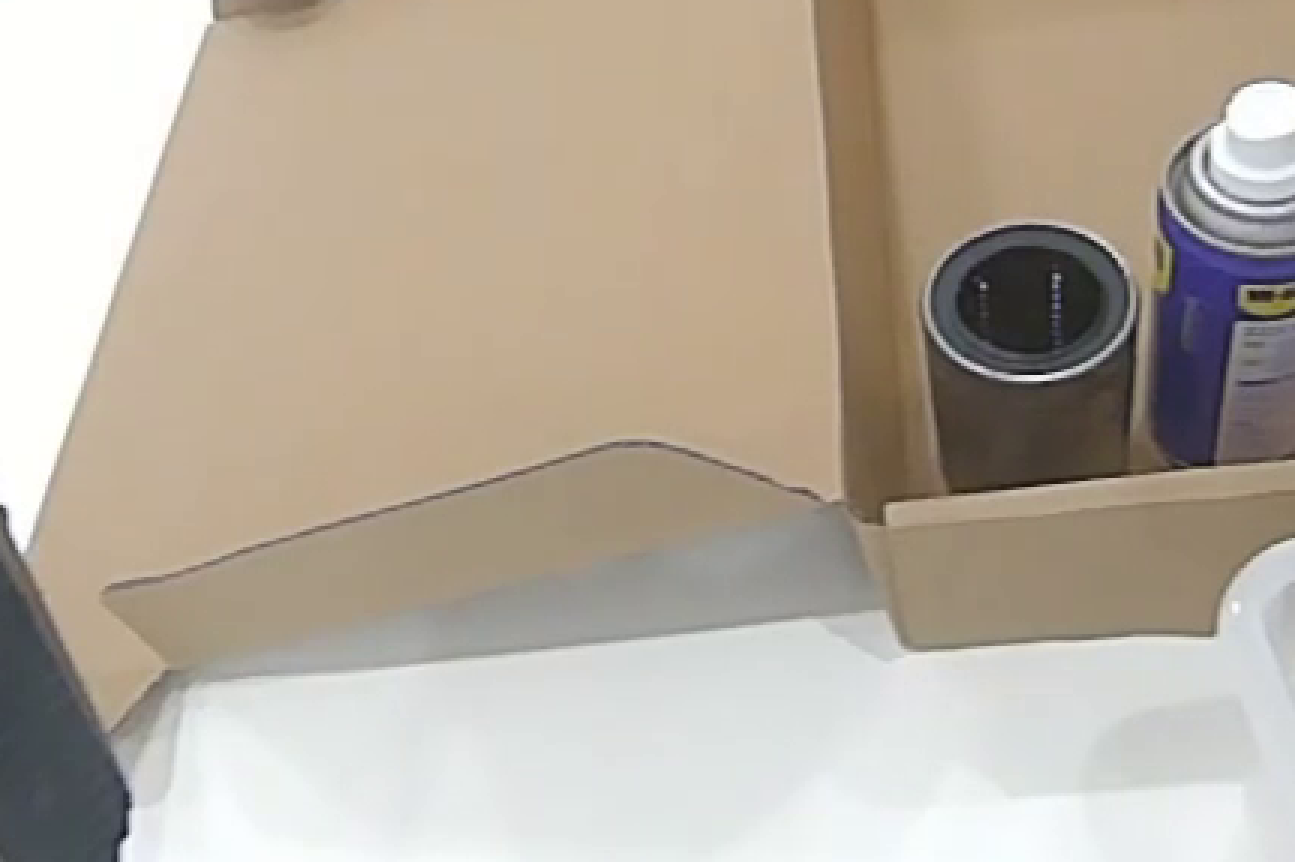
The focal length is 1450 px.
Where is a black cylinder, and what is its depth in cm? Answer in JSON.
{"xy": [1029, 313], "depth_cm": 36.6}
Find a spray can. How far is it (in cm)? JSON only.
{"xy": [1254, 214], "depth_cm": 31.1}
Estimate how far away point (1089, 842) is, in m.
0.34
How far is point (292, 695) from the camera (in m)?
0.40
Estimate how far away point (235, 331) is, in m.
0.48
